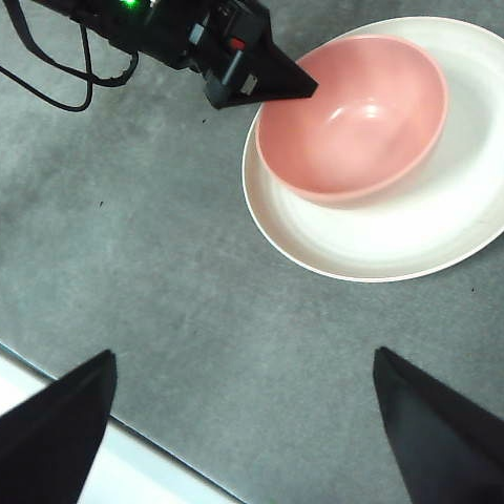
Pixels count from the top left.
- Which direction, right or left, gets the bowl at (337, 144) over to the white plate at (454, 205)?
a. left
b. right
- b.
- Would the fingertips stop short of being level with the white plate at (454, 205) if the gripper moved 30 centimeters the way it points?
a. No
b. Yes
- a.
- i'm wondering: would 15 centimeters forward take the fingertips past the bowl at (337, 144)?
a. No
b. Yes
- a.
